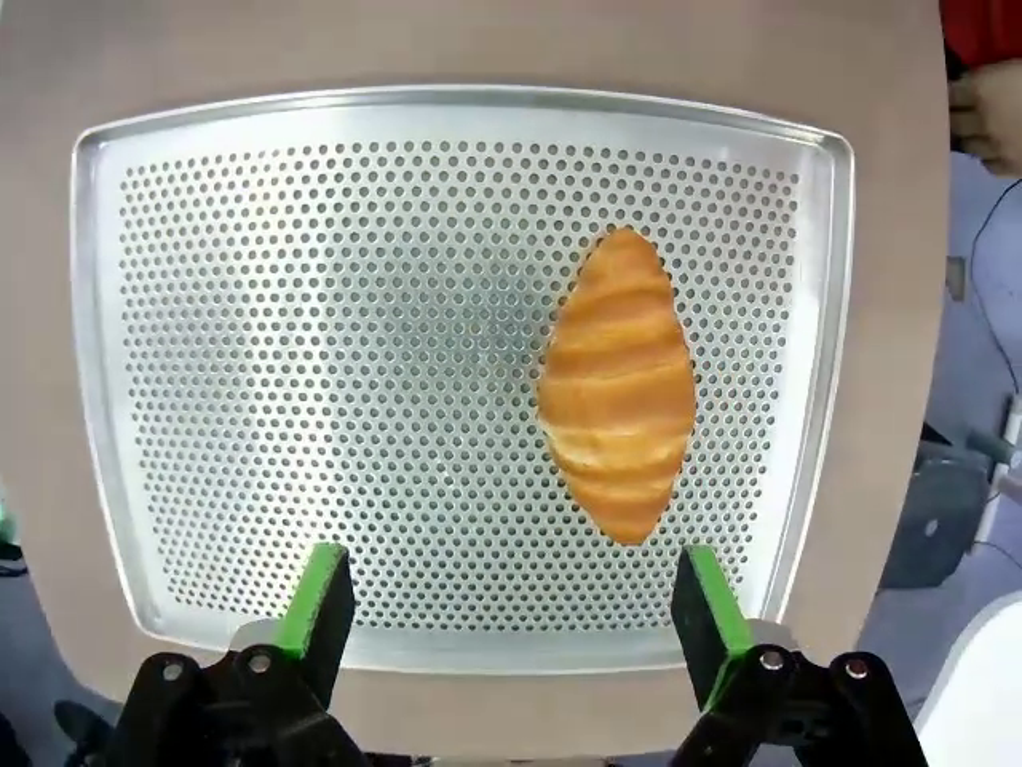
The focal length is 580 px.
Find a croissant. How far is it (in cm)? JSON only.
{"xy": [615, 395], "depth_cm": 23.3}
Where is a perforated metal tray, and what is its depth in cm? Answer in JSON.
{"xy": [321, 278], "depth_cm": 26.0}
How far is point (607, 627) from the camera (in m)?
0.315
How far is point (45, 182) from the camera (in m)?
0.239
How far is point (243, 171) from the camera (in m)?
0.245
